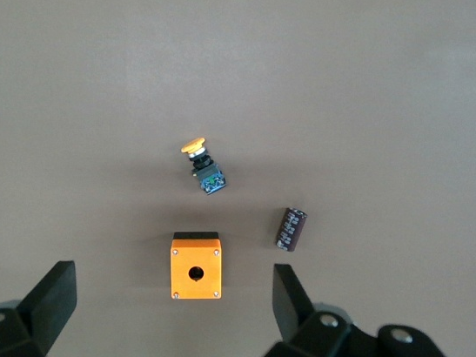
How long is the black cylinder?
0.066 meters
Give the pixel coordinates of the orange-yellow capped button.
[204, 165]
